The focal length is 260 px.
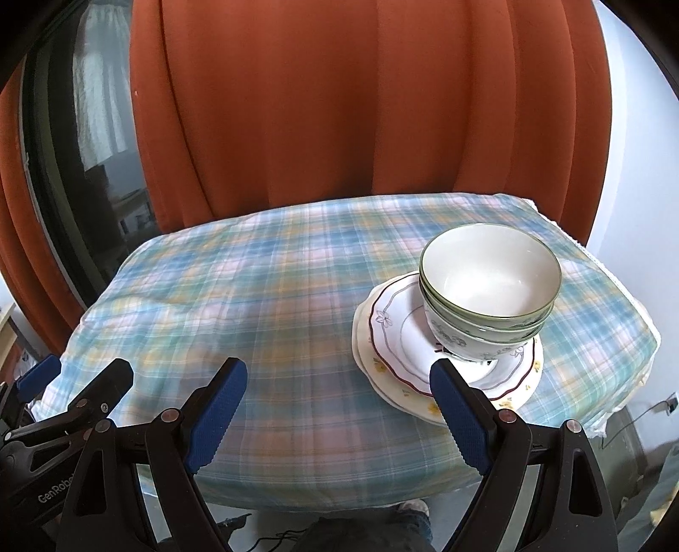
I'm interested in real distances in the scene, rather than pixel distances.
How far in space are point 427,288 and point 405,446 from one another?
139 mm

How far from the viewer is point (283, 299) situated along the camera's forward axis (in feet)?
1.21

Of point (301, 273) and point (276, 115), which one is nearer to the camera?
point (301, 273)

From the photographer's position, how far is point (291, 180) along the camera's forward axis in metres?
0.60

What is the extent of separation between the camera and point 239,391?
0.10 meters

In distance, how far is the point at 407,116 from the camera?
48.9 centimetres

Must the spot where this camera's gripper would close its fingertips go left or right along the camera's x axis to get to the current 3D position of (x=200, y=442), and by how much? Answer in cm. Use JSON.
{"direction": "left", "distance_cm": 4.4}

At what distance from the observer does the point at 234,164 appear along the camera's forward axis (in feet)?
1.79

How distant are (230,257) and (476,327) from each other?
0.45 m

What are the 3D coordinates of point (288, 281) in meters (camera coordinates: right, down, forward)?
(-0.076, -0.016, 0.402)

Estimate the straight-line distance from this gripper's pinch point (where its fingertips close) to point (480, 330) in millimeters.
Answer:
102

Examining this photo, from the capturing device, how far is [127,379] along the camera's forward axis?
0.345 ft

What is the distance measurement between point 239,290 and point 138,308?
0.681 feet

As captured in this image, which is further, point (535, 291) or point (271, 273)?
point (271, 273)

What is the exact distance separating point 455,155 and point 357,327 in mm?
584

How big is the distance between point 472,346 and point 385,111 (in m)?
0.53

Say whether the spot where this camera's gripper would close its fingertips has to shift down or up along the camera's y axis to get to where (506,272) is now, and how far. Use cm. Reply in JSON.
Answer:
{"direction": "up", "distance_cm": 5.5}

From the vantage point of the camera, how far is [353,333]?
261 millimetres

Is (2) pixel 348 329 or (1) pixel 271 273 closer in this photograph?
(2) pixel 348 329

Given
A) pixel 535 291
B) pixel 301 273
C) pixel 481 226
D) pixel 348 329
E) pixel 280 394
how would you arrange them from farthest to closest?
pixel 301 273 → pixel 348 329 → pixel 280 394 → pixel 481 226 → pixel 535 291

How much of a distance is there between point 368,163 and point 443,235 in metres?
0.44

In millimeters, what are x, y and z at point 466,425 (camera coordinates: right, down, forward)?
(44, 45, 73)

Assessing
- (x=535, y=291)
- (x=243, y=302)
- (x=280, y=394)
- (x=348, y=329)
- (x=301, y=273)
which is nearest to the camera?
(x=535, y=291)

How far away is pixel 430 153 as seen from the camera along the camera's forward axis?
565mm

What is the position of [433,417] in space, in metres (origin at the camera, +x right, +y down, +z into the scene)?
(0.075, 0.099, 0.179)

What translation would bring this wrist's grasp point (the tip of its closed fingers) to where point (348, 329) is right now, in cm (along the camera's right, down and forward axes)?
(1.2, 0.9, 18.7)

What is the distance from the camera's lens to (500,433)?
0.06m
